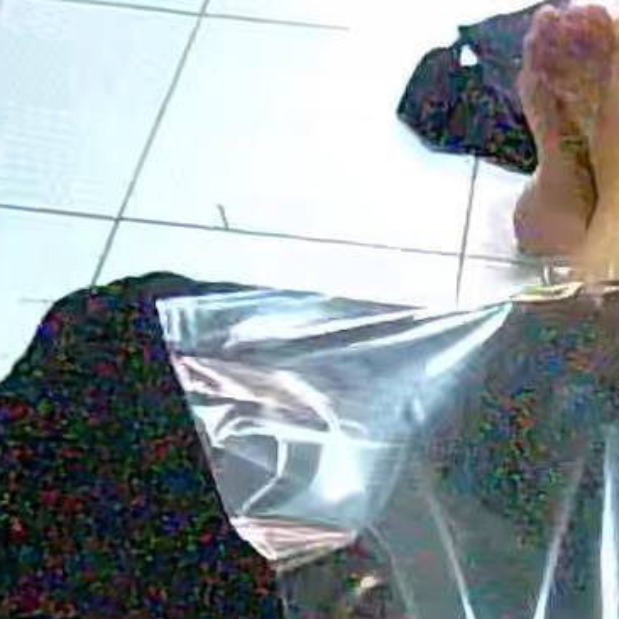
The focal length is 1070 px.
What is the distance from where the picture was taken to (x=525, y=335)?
0.476m

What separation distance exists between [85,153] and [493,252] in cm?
40.0

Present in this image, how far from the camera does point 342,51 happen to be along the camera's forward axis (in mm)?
1165

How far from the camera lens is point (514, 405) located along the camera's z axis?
18.05 inches

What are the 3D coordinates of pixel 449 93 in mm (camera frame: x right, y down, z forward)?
(136, -203, 1063)

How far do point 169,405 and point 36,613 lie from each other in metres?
0.100

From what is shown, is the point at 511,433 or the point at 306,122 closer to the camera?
the point at 511,433

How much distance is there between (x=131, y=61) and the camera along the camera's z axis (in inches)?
45.19

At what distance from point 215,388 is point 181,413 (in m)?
0.018

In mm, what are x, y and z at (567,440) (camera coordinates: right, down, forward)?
(108, 54, 442)

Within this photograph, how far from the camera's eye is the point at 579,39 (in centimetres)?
81.3

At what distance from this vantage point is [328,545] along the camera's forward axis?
433 mm

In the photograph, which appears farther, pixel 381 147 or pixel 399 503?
pixel 381 147

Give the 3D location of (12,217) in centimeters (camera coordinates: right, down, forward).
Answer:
(-26.3, -7.7, 105.5)

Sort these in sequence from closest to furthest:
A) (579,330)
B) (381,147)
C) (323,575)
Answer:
(323,575) → (579,330) → (381,147)

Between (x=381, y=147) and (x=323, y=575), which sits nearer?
(x=323, y=575)

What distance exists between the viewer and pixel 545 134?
0.869m

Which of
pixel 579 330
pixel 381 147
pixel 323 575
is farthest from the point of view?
pixel 381 147

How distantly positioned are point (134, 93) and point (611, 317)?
74.5 cm

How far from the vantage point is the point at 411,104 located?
108.0cm

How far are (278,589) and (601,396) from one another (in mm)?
159

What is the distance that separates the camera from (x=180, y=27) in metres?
1.185

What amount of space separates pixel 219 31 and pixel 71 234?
0.921ft
